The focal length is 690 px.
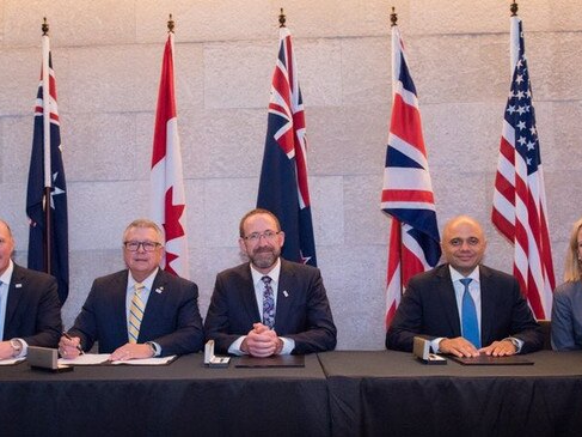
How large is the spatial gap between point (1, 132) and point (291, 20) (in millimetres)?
2423

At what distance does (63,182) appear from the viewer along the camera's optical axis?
502cm

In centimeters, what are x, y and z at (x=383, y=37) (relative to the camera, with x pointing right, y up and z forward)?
(71, 140, 538)

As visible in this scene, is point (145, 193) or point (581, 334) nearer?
point (581, 334)

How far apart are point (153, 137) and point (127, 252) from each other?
148 cm

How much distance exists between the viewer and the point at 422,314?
3.97m

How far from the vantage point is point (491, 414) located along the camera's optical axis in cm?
257

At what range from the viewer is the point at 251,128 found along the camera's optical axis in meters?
5.40

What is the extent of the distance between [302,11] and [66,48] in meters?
1.88

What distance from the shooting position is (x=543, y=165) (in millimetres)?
5308

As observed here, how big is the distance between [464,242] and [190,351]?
1633mm

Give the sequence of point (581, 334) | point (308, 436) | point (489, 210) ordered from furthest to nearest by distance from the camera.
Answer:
point (489, 210) > point (581, 334) > point (308, 436)

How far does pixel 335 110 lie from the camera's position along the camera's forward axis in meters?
5.38

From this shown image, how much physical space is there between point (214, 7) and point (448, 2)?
182cm

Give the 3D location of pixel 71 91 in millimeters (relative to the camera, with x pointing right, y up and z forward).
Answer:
(-1722, 992, 5446)

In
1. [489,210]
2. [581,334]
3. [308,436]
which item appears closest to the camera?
[308,436]

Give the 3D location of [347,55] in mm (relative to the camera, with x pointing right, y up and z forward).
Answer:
(435, 1258, 5378)

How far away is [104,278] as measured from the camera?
4.14 m

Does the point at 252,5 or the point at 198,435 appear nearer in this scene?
the point at 198,435

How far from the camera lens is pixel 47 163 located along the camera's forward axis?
193 inches

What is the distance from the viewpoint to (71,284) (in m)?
5.41

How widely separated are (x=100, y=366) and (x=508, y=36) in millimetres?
4003
